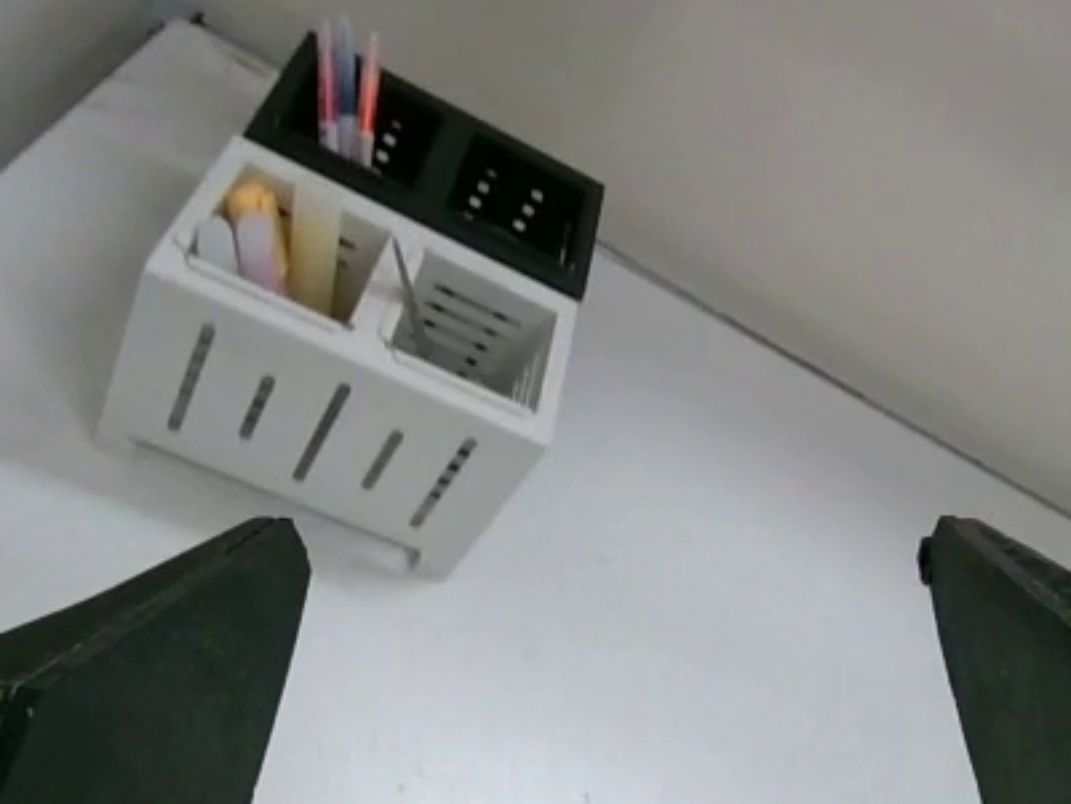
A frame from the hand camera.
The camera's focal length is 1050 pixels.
Q1. Please determine how far apart the white organizer at 295,402 and the black holder at 450,169 are. Use a full sentence.
A1. Taking depth into account, the white organizer at 295,402 and the black holder at 450,169 are 16.4 cm apart.

Q2. Is the white organizer at 295,402 small enough across to fit a 30 cm opening? Answer yes or no.
A2. yes

Q3. Where along the depth axis is the white organizer at 295,402, counting from the camera? Use a full sentence.
A3. Judging by eye, the white organizer at 295,402 is 47.3 cm from the camera.

